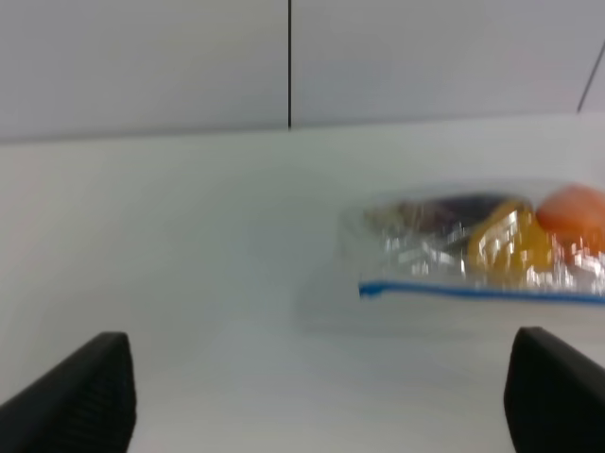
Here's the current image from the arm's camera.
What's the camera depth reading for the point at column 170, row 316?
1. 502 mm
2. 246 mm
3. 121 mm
1

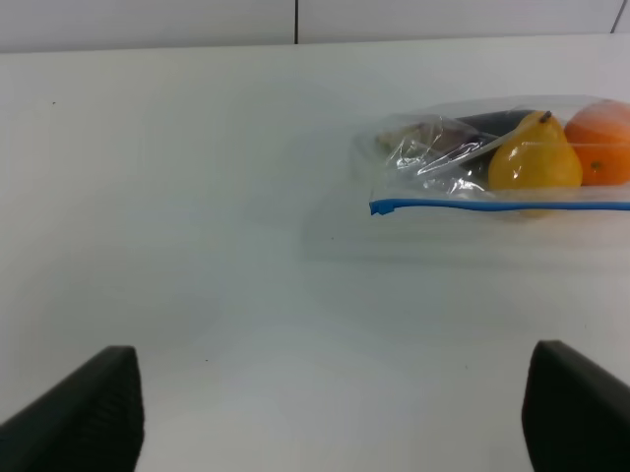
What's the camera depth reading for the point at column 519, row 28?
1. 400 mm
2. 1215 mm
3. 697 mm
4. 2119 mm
3

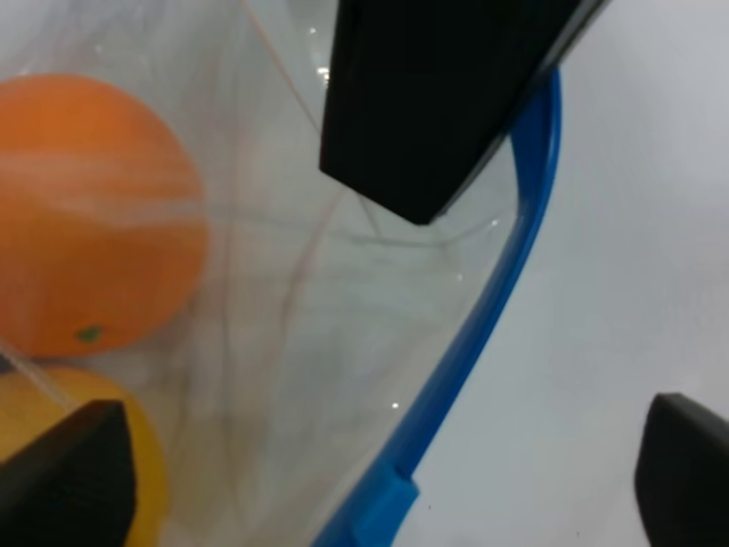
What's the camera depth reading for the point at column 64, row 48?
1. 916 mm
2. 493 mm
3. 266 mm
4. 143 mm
3

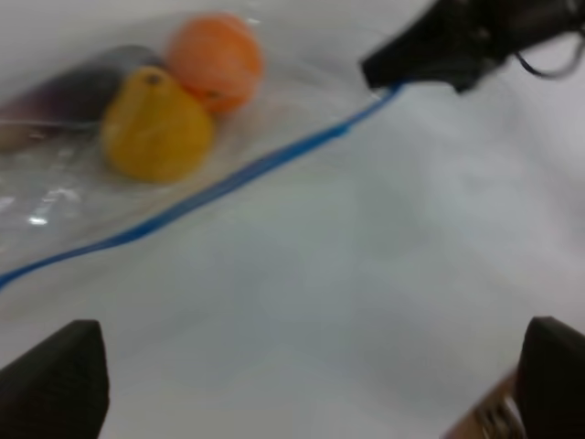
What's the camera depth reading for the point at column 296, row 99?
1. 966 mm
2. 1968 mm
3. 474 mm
3

